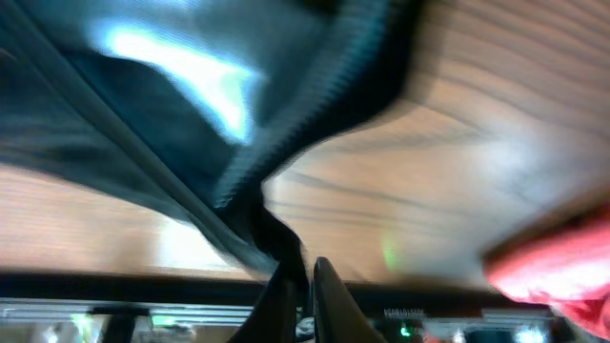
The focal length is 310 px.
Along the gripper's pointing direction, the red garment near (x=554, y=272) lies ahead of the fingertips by 11.5cm.
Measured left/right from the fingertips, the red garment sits 19.8cm right.
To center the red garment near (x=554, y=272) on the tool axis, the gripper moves 19.8cm right and 10.2cm down.
